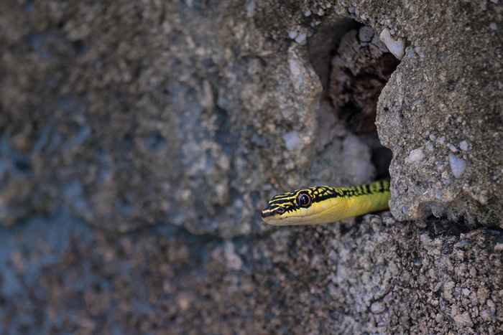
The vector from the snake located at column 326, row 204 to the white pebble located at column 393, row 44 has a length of 6 centimeters.
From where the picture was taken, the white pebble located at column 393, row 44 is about 25 centimeters away.
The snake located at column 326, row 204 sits 27 centimeters from the camera.
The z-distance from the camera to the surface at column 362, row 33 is 28 centimeters.
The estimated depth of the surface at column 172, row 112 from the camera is 32 centimeters.
